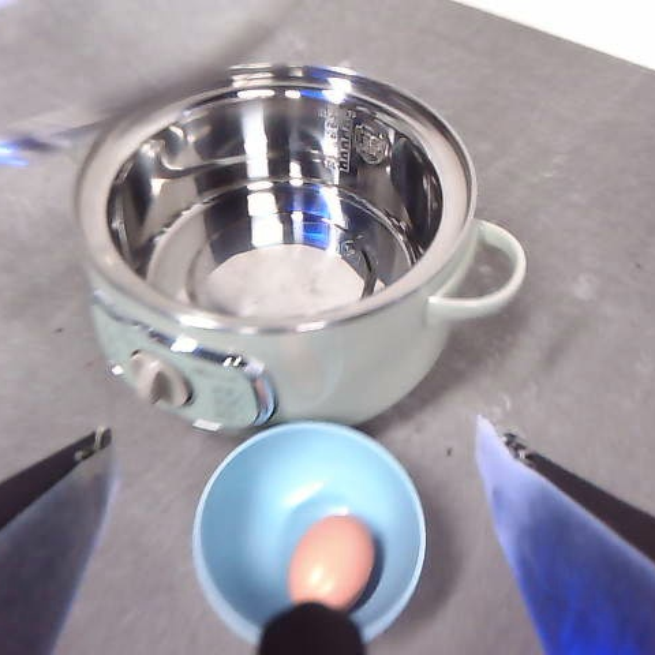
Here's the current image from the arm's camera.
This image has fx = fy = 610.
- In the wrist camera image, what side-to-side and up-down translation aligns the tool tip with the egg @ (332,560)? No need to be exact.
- 1 inch right, 6 inches down
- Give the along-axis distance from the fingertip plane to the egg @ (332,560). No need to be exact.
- 6 inches
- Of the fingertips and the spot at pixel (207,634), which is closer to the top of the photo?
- the fingertips
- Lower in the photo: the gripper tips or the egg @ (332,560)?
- the egg @ (332,560)
